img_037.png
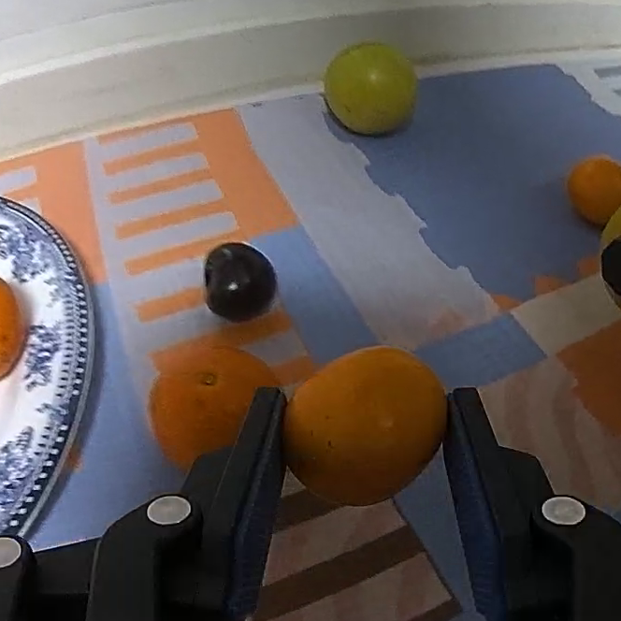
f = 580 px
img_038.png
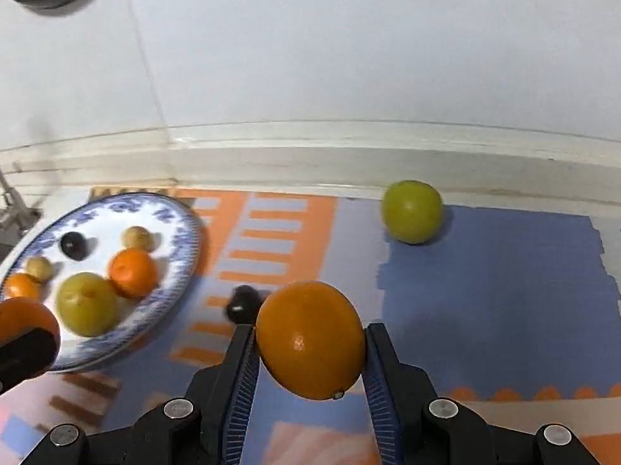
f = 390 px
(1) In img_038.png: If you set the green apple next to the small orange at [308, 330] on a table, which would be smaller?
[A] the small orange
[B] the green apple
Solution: [A] the small orange
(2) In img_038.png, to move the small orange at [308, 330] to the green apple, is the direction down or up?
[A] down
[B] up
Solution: [B] up
